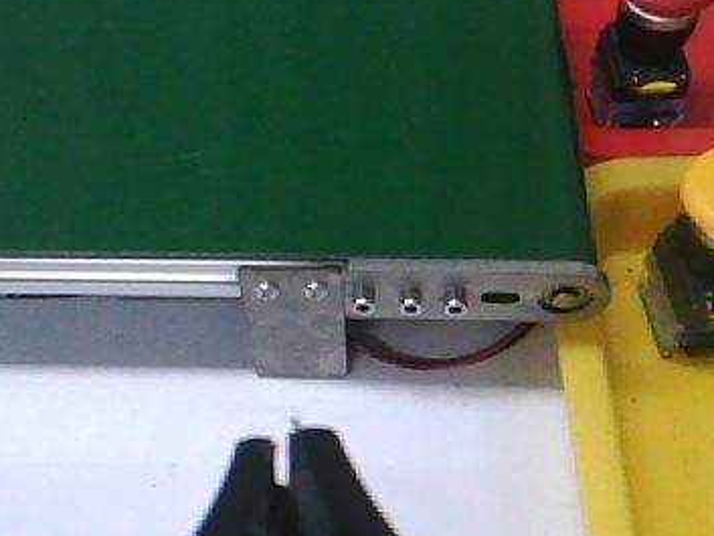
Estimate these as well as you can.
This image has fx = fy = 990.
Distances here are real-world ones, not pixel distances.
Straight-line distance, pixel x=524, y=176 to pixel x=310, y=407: 11.2 cm.
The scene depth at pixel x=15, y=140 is 33.8 cm.
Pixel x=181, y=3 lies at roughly 37.4 cm from the camera.
